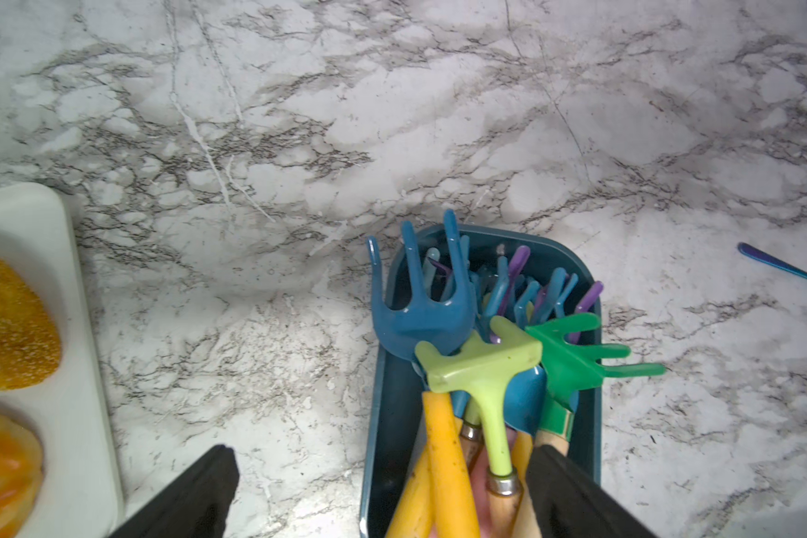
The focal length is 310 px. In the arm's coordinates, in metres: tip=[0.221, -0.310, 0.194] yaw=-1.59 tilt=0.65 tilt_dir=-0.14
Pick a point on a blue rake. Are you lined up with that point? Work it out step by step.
Blue rake: pixel (427, 308)
Spot straight below the gripper: (357, 382)
Offset right in the picture: about 0.045 m
Offset up in the picture: about 0.054 m
Picture right, in the arm's axes = (cos(yaw), sin(yaw)) = (cos(-1.59), sin(-1.59)) = (-0.019, -1.000)
Picture up, in the arm's axes = (-sin(yaw), cos(yaw)) = (1.000, -0.019)
Move = offset right * picture right + offset up * picture up = 0.045 * (-0.019, -1.000) + 0.054 * (1.000, -0.019) = (0.053, -0.046) m
Goal = tip + move = (0.221, -0.310) + (0.053, -0.046) = (0.274, -0.356) m
Length of the move = sqrt(0.053^2 + (-0.046)^2) = 0.070 m
Lined up (within 0.02 m)? 0.070 >= 0.02, so no
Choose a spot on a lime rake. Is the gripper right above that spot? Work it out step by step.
Lime rake: pixel (479, 361)
Spot straight below the gripper: (357, 382)
Offset right in the picture: about 0.069 m
Offset up in the picture: about 0.022 m
Picture right, in the arm's axes = (cos(yaw), sin(yaw)) = (cos(-1.59), sin(-1.59)) = (-0.019, -1.000)
Picture up, in the arm's axes = (-sin(yaw), cos(yaw)) = (1.000, -0.019)
Move = offset right * picture right + offset up * picture up = 0.069 * (-0.019, -1.000) + 0.022 * (1.000, -0.019) = (0.021, -0.069) m
Goal = tip + move = (0.221, -0.310) + (0.021, -0.069) = (0.242, -0.379) m
Length of the move = sqrt(0.021^2 + (-0.069)^2) = 0.072 m
Lined up (within 0.02 m)? 0.072 >= 0.02, so no
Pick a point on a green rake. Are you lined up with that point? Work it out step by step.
Green rake: pixel (572, 356)
Spot straight below the gripper: (357, 382)
Offset right in the picture: about 0.131 m
Offset up in the picture: about 0.025 m
Picture right, in the arm's axes = (cos(yaw), sin(yaw)) = (cos(-1.59), sin(-1.59)) = (-0.019, -1.000)
Picture up, in the arm's axes = (-sin(yaw), cos(yaw)) = (1.000, -0.019)
Move = offset right * picture right + offset up * picture up = 0.131 * (-0.019, -1.000) + 0.025 * (1.000, -0.019) = (0.023, -0.131) m
Goal = tip + move = (0.221, -0.310) + (0.023, -0.131) = (0.244, -0.441) m
Length of the move = sqrt(0.023^2 + (-0.131)^2) = 0.133 m
Lined up (within 0.02 m)? 0.133 >= 0.02, so no
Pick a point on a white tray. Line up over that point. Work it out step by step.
White tray: pixel (32, 212)
Spot straight below the gripper: (357, 382)
Offset right in the picture: about -0.292 m
Offset up in the picture: about 0.143 m
Picture right, in the arm's axes = (cos(yaw), sin(yaw)) = (cos(-1.59), sin(-1.59)) = (-0.019, -1.000)
Picture up, in the arm's axes = (-sin(yaw), cos(yaw)) = (1.000, -0.019)
Move = offset right * picture right + offset up * picture up = -0.292 * (-0.019, -1.000) + 0.143 * (1.000, -0.019) = (0.149, 0.289) m
Goal = tip + move = (0.221, -0.310) + (0.149, 0.289) = (0.370, -0.021) m
Length of the move = sqrt(0.149^2 + 0.289^2) = 0.325 m
Lined up already (within 0.02 m)? 0.325 >= 0.02, so no
